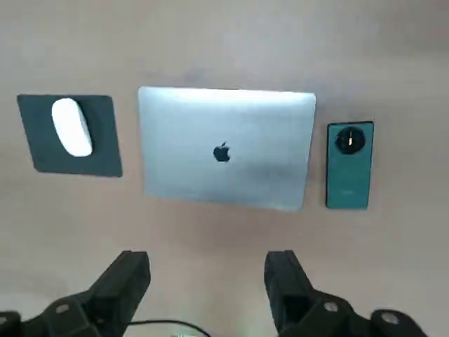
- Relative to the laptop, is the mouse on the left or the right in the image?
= left
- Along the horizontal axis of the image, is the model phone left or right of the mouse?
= right
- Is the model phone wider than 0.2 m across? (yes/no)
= no
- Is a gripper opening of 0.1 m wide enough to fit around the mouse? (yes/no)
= yes
